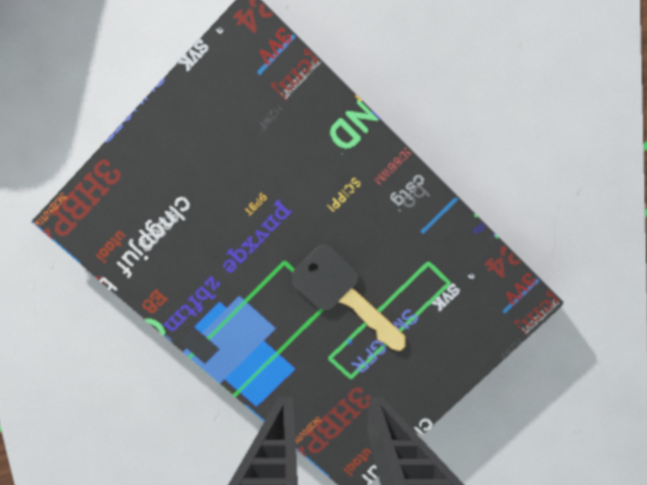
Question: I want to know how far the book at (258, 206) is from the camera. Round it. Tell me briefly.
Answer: Looks like 11 inches.

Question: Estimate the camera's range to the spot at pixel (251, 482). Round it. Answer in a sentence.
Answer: That's 6 inches.

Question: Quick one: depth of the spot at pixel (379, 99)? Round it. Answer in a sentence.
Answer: It's 11 inches away.

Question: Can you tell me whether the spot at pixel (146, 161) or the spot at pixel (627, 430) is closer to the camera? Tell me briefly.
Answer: The spot at pixel (146, 161), by the look of it.

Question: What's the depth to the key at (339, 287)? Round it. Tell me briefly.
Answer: Roughly 11 inches.

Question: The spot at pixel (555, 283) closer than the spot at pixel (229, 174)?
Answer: No.

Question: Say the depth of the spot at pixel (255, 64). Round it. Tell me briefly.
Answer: Approximately 10 inches.

